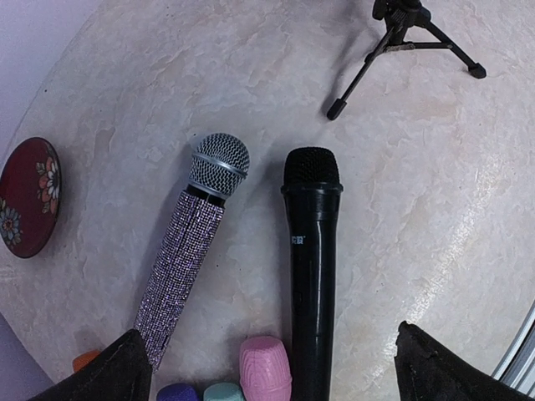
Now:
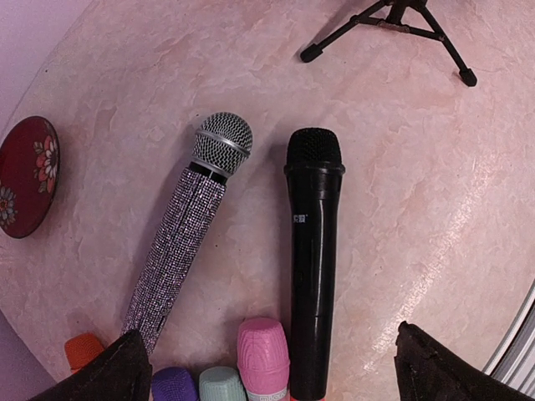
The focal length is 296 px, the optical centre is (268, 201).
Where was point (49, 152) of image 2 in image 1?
[51, 173]
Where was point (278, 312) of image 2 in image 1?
[280, 330]
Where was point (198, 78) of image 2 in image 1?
[194, 96]
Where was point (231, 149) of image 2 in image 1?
[228, 172]
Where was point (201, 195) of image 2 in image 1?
[198, 218]
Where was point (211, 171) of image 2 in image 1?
[209, 194]
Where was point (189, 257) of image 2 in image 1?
[190, 279]
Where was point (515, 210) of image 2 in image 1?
[519, 220]
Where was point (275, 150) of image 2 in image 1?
[273, 169]
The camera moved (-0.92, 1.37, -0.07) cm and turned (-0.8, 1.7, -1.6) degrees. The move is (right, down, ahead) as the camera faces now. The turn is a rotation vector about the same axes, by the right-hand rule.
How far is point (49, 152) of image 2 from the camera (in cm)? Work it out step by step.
In image 1: (51, 173)
Lens distortion: too large to triangulate
Depth ~ 29.3 cm
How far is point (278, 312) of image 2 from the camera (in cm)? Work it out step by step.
In image 1: (280, 330)
Lens distortion: too large to triangulate
Depth ~ 25.5 cm
